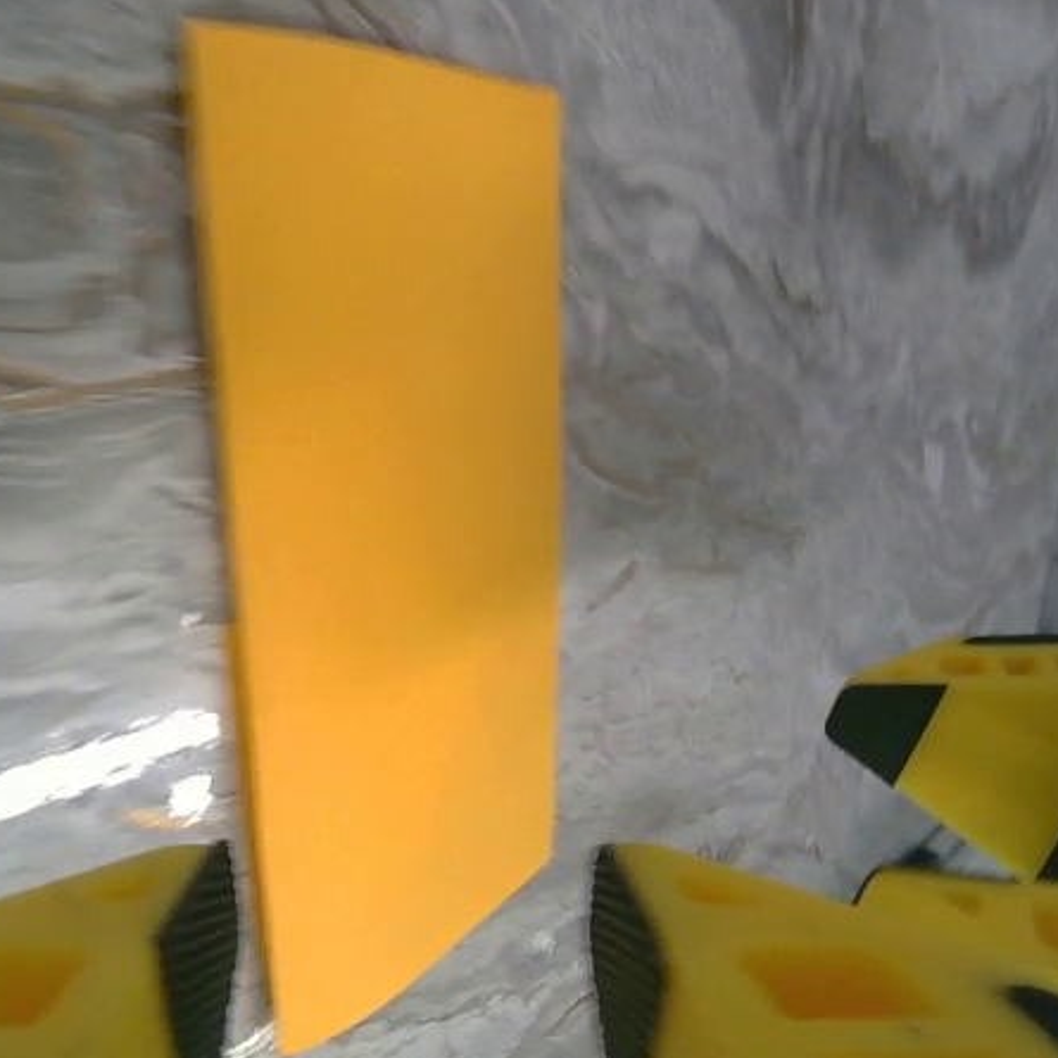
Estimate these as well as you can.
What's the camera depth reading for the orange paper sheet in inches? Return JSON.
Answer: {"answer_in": 6.9}
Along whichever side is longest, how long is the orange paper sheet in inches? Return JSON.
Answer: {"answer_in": 8.0}
